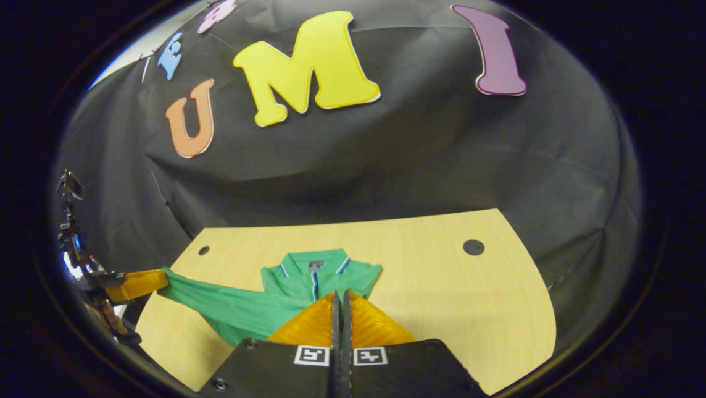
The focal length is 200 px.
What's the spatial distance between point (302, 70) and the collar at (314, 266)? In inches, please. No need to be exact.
20in
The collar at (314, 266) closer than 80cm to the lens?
yes
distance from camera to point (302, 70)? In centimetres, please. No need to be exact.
36cm
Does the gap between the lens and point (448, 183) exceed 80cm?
no
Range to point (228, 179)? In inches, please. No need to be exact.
23in
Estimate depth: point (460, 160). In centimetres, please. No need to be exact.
43cm
